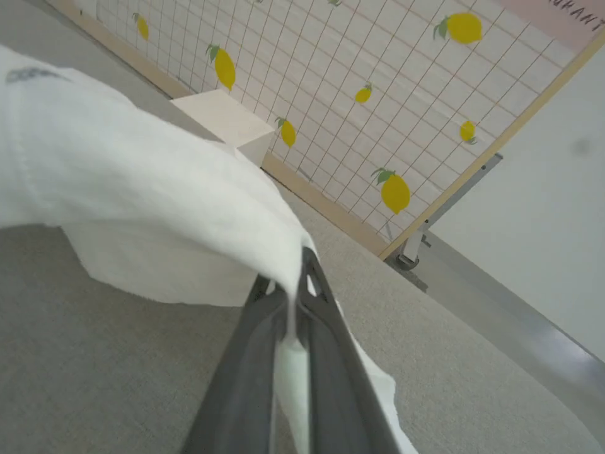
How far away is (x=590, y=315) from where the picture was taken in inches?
35.78

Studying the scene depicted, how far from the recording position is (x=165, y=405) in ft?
0.568

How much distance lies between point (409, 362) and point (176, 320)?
20.5 cm

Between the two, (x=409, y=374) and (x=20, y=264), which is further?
(x=409, y=374)

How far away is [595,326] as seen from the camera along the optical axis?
0.914 m

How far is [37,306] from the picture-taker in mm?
172

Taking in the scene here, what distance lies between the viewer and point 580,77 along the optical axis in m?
0.685

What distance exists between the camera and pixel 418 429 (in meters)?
0.242

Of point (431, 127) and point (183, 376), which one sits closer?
point (183, 376)

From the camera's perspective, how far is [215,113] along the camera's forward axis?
0.828 meters

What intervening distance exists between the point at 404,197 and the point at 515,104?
0.962ft

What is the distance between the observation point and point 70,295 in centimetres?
18.4

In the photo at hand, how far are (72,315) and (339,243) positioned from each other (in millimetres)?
256

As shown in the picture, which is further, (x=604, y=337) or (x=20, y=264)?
(x=604, y=337)

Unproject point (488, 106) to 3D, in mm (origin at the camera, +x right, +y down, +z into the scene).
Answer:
(370, -241, 637)

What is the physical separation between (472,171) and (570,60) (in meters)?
0.248

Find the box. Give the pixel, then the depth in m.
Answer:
(229, 119), 0.837 m

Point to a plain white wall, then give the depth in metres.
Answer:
(588,220), 0.804 metres

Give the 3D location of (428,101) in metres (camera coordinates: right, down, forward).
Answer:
(0.270, -0.269, 0.682)
